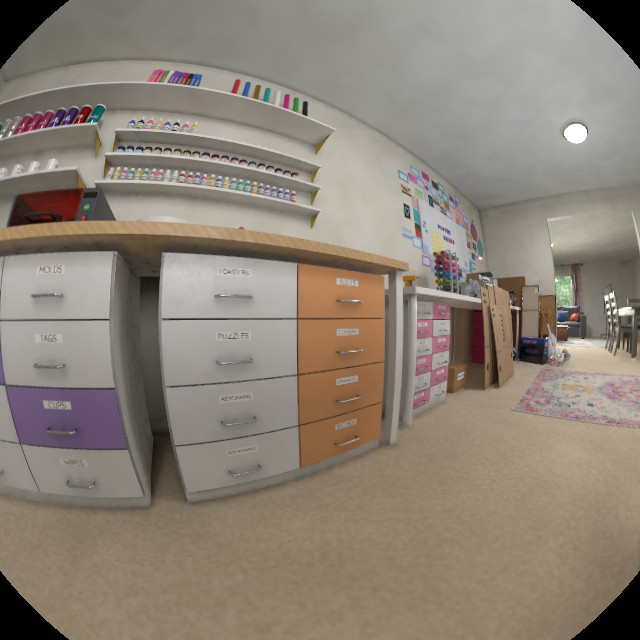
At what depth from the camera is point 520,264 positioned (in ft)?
9.152

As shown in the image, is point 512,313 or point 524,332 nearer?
point 524,332

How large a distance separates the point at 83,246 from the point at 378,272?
1.100 meters

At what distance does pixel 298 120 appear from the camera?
46.95 inches

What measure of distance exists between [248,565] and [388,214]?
7.456ft

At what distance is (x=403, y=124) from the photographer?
5.660 ft

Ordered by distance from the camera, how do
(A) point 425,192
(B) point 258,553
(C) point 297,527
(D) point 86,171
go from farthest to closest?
1. (A) point 425,192
2. (D) point 86,171
3. (C) point 297,527
4. (B) point 258,553

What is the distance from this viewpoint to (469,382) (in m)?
1.893

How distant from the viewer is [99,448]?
0.407 meters

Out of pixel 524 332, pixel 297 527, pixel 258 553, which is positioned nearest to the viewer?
pixel 258 553

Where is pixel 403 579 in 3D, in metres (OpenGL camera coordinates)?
(0.187, -0.582, -0.302)

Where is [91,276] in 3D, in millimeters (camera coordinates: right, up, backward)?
(-576, 110, -420)

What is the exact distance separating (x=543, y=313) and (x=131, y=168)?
14.769 ft

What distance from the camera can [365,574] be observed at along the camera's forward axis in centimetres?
33.5

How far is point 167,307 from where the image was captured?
54.4 cm

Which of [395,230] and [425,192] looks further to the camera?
[425,192]

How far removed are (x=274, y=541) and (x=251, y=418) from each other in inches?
14.67

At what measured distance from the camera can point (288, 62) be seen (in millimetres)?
1056

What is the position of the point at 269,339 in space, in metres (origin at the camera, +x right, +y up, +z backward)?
(-0.148, -0.057, -0.705)

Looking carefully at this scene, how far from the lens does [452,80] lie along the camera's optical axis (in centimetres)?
104.0

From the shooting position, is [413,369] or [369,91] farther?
[369,91]

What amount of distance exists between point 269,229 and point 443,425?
1.473 m

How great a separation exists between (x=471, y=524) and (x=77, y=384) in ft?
3.715
